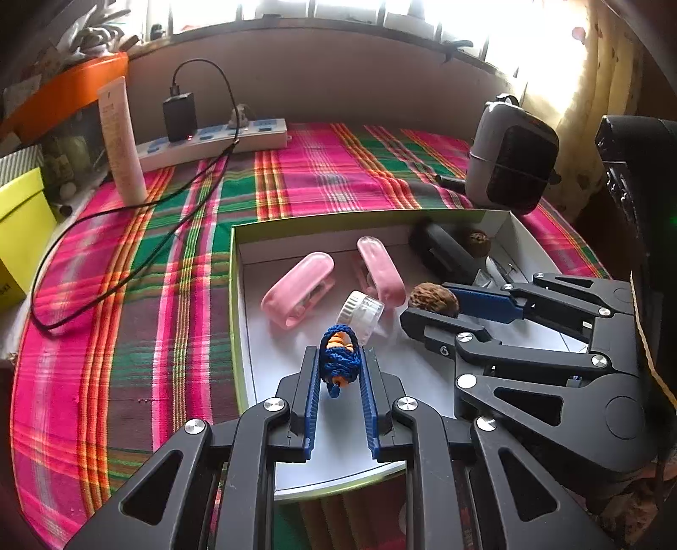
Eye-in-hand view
What is the distance between the camera and the spot at [496, 358]?
[a] 14.3 cm [b] 8.5 cm

b

How far away does the spot at [246, 209] sit from the point where this was shot?
[a] 36.9 cm [b] 21.4 cm

b

Give the depth of the spot at [405, 244] relative to the camera.
[a] 20.0 cm [b] 32.7 cm

a

Estimate the distance from the camera to the spot at [254, 350].
[a] 13.5 cm [b] 19.3 cm

a

Given 45 cm, is the spot at [184, 236] nearer the camera than that?
[a] Yes [b] No

a

Camera distance of the spot at [504, 199]?
[a] 24.7 cm [b] 50.7 cm [c] 104.1 cm

a

What depth does the camera see the spot at [330, 500] at?
[a] 38.7 cm [b] 18.9 cm [c] 9.3 cm [d] 4.5 cm

c

